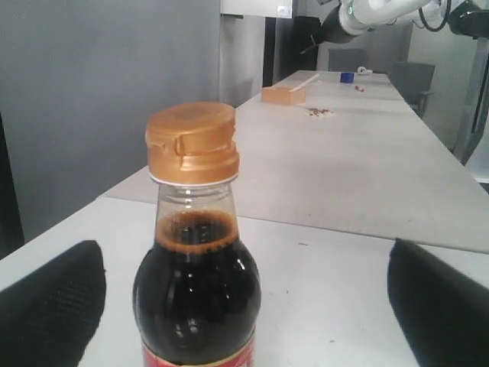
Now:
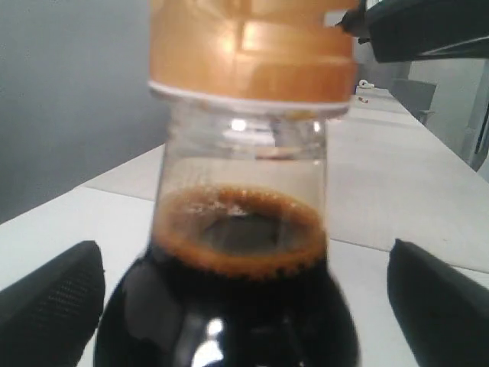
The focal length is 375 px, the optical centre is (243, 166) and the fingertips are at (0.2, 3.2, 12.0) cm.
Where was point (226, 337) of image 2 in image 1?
[192, 280]
